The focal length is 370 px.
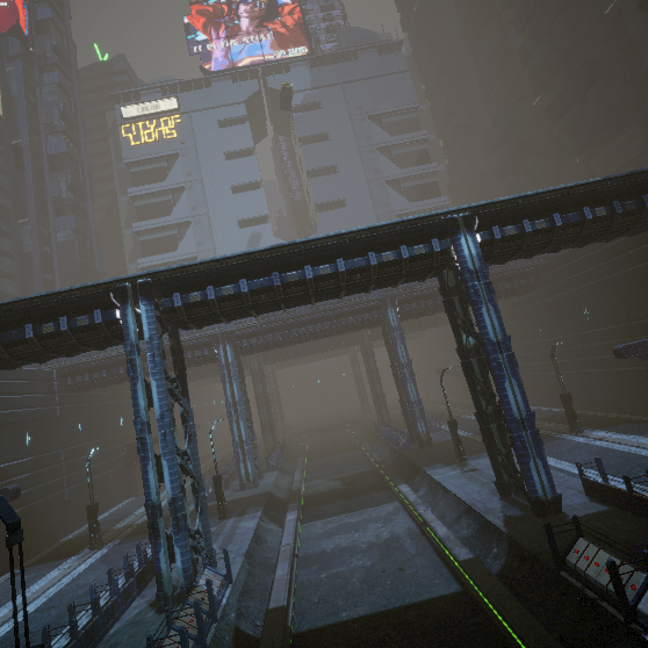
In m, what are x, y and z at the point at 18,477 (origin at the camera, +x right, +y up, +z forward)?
(-19.03, -9.50, 22.85)

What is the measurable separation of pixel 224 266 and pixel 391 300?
18310mm

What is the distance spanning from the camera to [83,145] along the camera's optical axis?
58.0 meters

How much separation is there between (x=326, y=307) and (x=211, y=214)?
36978mm

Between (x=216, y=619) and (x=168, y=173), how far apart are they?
62.1m

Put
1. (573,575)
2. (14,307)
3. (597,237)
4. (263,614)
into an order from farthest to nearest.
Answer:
1. (597,237)
2. (14,307)
3. (263,614)
4. (573,575)

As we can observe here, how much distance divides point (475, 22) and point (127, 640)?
74496 millimetres

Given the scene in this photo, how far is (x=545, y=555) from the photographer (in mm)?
11582

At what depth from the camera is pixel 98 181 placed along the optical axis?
2913 inches

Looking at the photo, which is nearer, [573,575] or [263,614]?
[573,575]

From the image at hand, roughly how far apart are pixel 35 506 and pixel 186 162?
2047 inches

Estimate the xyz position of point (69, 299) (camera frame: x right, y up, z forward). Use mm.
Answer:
(-10079, 1020, 14425)

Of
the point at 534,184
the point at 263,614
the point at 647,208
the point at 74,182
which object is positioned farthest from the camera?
the point at 74,182

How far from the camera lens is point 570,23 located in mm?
35949

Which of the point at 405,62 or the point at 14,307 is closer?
the point at 14,307

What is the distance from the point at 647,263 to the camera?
21.6 m

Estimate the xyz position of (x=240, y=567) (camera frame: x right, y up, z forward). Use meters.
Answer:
(-3.43, -9.97, 15.42)

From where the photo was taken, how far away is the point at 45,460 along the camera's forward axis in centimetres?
2539

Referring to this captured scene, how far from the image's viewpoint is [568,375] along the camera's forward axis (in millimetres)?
30285

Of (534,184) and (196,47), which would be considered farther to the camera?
(196,47)

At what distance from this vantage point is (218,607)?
12461 millimetres

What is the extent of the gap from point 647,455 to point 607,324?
10.8 metres

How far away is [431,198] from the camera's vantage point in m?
59.8
